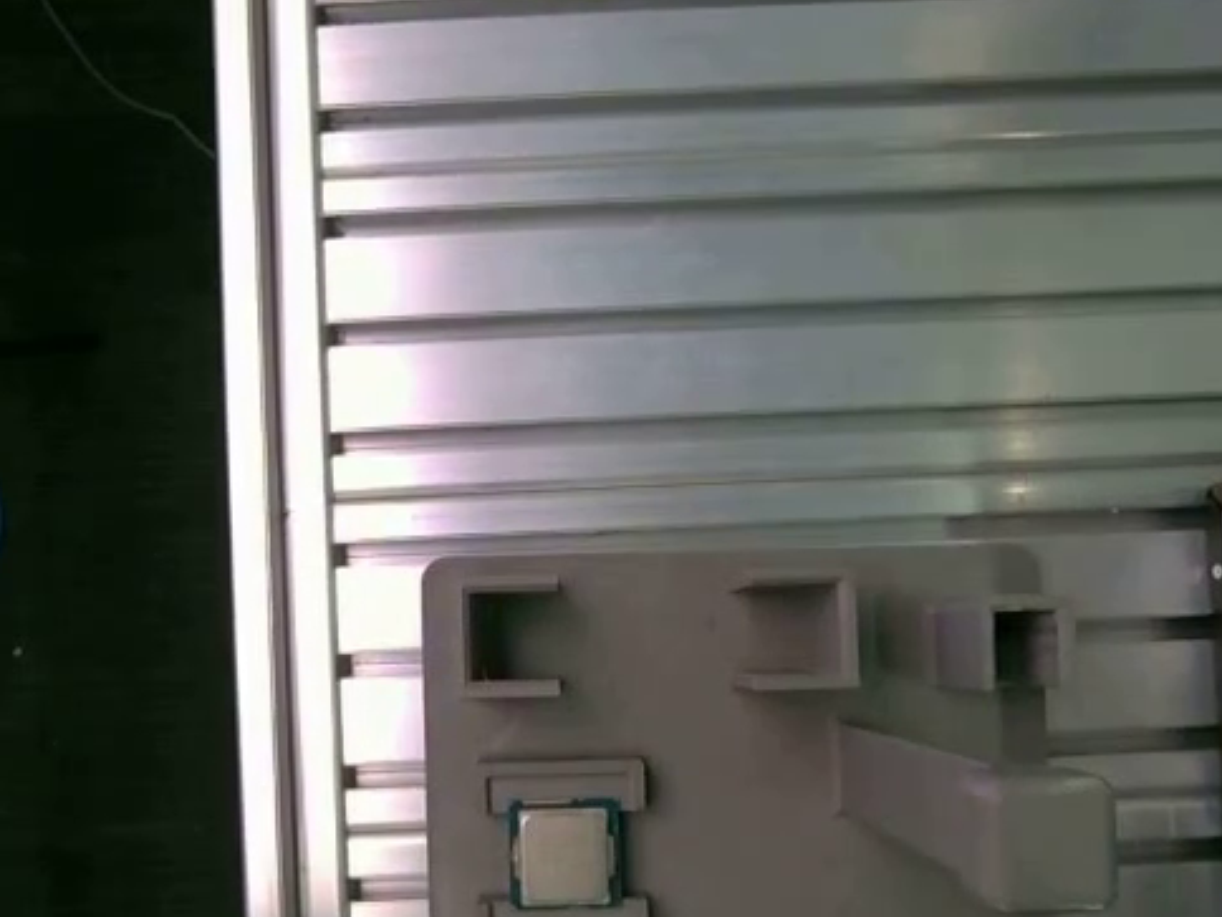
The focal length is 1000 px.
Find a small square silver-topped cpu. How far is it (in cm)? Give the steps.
Location: (564, 845)
Opposite edges: (512, 856), (618, 852)
Span in pixels = √((618 - 512)² + (856 - 852)²) = 106 px
Physical span ≈ 3.6 cm
Distance from the camera = focal length · physical span / span in pixels = 1000 · 3.6 / 106 = 34.0 cm
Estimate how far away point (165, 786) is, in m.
1.219
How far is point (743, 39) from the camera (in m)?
0.366
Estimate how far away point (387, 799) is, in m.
0.361
